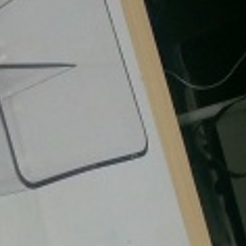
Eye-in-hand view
### Of the spot at pixel column 194, row 196 and the spot at pixel column 1, row 117, which has the smaller depth?
spot at pixel column 1, row 117

### What is the depth value of the spot at pixel column 236, row 27 in m?
1.69

### What's the camera depth reading for the spot at pixel column 238, row 44 in m?
1.69

